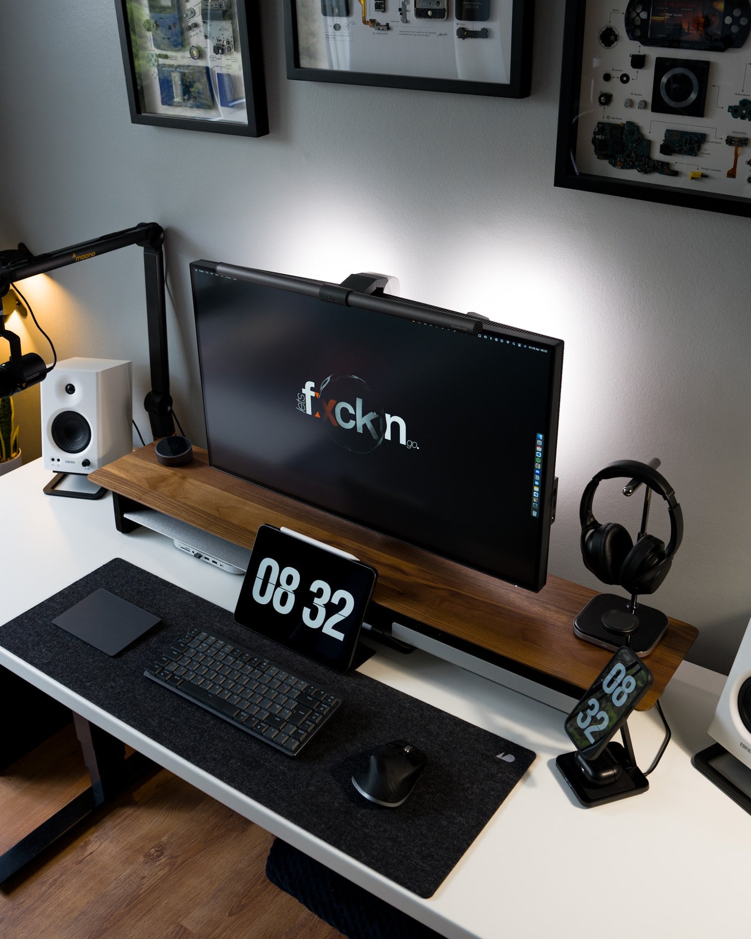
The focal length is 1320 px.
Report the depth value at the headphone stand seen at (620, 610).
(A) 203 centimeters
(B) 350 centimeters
A
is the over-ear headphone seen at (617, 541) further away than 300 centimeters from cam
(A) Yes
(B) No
B
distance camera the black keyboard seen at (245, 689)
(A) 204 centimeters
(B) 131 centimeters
A
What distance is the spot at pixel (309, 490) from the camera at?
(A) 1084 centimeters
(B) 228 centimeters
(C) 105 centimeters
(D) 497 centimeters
B
